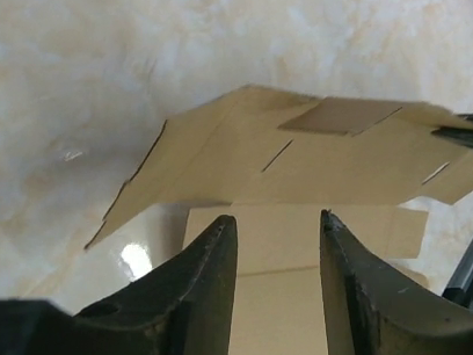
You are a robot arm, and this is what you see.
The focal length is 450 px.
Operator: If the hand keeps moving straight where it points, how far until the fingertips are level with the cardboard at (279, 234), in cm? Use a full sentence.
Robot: Only counting the approach direction, the cardboard at (279, 234) is forward of the fingertip plane by 8.5 cm.
